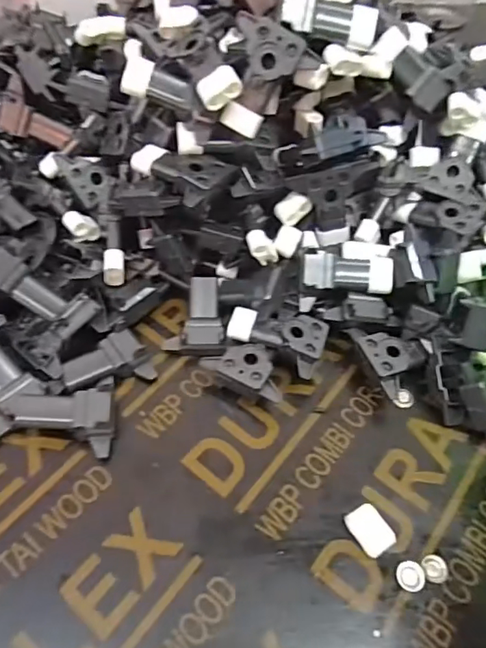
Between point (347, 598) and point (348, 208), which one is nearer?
point (347, 598)

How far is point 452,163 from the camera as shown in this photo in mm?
389

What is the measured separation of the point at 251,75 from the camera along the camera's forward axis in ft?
1.044

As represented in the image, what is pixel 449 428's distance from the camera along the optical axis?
33.9cm

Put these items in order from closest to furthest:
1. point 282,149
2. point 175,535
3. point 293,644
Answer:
point 293,644 < point 175,535 < point 282,149

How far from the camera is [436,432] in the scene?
1.103 ft

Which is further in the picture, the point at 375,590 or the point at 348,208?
the point at 348,208

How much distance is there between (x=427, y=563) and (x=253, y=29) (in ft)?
1.092

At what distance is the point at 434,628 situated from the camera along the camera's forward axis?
0.875ft

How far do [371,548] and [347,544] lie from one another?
0.014m

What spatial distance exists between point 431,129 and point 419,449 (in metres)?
0.254

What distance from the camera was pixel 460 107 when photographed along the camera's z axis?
1.225 feet

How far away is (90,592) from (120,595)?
16mm

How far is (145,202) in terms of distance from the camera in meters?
0.346

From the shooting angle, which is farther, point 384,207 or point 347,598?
point 384,207

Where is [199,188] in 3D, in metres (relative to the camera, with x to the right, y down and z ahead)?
(-0.029, -0.088, 0.332)

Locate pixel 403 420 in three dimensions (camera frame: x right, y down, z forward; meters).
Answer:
(0.108, 0.065, 0.342)

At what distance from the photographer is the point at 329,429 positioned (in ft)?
1.102

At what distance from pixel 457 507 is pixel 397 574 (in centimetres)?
5.8

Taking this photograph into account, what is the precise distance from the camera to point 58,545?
0.288m

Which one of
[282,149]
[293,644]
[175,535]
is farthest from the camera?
[282,149]

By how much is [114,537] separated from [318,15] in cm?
34.3

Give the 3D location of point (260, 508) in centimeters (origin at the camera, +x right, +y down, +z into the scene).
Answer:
(1.1, 11.0, 30.4)
